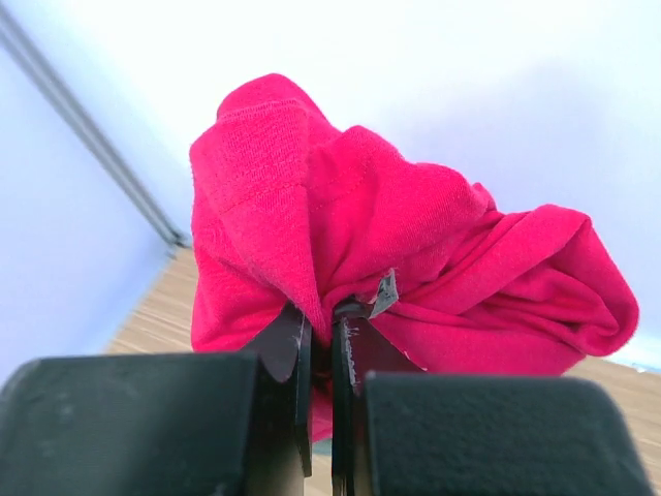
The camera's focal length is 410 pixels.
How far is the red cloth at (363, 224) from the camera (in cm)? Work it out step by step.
True span ≈ 14.2 cm
Edge pixels: (193, 209), (602, 246)
Apparent span = sqrt((602 - 193)^2 + (246 - 209)^2) = 411 px
Distance from the camera = focal length * true span / apparent span = 410 * 14.2 / 411 = 14.2 cm
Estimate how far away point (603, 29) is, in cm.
27.3
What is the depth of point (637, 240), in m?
0.392
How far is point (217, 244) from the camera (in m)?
0.126
